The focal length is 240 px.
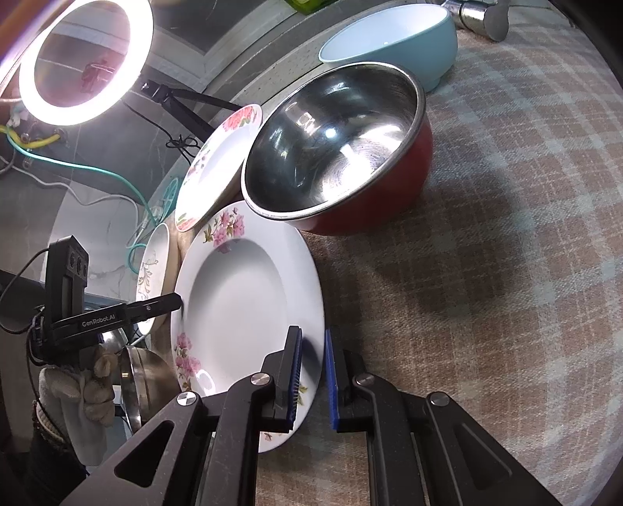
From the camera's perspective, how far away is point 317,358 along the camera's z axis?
0.115m

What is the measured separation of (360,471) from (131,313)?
8.72 inches

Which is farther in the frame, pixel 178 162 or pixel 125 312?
pixel 178 162

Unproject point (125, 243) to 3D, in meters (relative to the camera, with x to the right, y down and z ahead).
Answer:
(-0.517, -0.075, 0.516)

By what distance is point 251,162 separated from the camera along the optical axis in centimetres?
13.7

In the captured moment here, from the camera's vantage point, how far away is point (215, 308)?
21.6 cm

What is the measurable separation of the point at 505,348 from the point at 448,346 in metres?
0.031

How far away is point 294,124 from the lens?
0.141 m

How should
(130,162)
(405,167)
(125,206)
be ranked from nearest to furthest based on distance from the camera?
(405,167) < (130,162) < (125,206)

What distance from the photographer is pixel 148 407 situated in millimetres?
190

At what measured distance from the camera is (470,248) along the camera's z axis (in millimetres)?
104

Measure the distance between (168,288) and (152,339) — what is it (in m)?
0.147

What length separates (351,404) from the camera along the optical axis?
0.070 metres

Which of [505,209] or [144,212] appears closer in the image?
[505,209]

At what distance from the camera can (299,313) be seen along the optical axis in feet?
0.425

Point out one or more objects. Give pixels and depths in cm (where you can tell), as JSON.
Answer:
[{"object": "lit ring light", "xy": [27, 78]}, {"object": "steel bowl", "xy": [140, 382], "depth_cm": 19.7}]

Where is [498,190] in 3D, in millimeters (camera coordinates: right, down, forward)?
(101, -43, 97)

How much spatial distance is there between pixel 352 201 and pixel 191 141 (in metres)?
0.432
